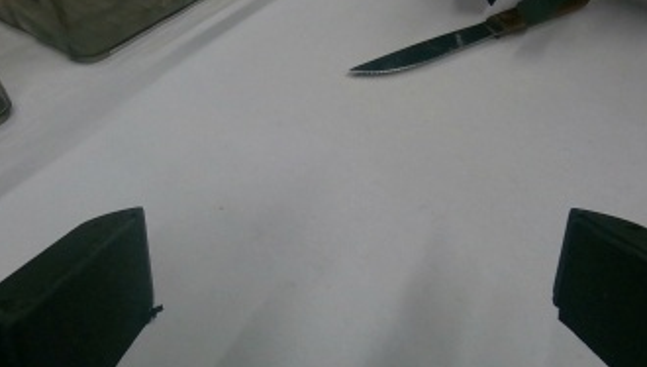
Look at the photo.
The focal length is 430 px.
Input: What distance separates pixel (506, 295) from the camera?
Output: Around 15.0 cm
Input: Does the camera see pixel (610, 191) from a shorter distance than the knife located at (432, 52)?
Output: Yes
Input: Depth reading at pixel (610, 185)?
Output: Around 19.4 cm
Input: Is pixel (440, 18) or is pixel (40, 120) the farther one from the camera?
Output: Pixel (440, 18)
